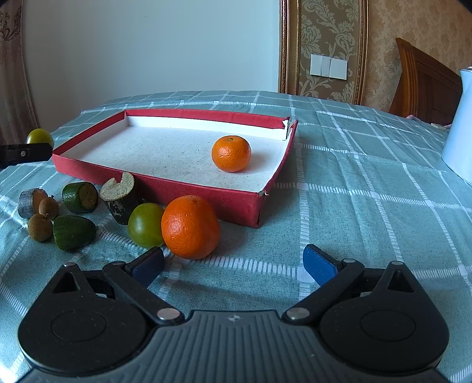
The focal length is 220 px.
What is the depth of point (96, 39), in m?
0.63
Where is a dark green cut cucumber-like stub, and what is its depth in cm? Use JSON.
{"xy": [119, 199], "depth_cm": 16.5}
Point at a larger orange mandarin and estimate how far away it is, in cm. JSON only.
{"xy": [190, 227], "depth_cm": 13.4}
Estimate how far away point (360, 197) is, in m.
0.21
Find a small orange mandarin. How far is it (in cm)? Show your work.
Position in the image: (231, 153)
Endpoints: (211, 154), (251, 154)
Span in pixels = 251 - 211 = 40 px
Physical span: about 4.4 cm
Distance from the camera = focal length * physical span / span in pixels = 220 * 4.4 / 40 = 24.2 cm
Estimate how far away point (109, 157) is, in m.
0.28
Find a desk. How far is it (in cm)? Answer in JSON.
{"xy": [354, 183], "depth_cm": 22.9}
